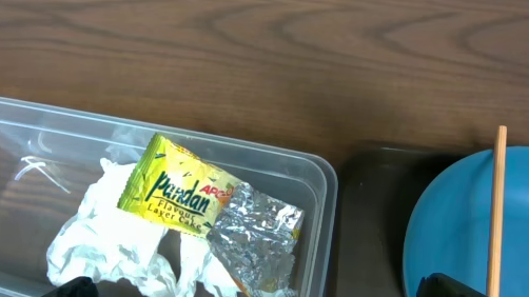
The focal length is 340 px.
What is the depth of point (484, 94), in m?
0.34
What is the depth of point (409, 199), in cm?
30.4
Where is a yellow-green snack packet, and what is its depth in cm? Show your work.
Position in the image: (177, 193)
Edge pixels: (135, 168), (216, 214)
Size in pixels = √((216 − 135)² + (214 − 168)²) = 93 px
Physical size ≈ 6.4 cm
Distance from the camera = focal length × physical size / size in pixels = 340 × 6.4 / 93 = 23.4 cm
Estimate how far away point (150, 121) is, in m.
0.35
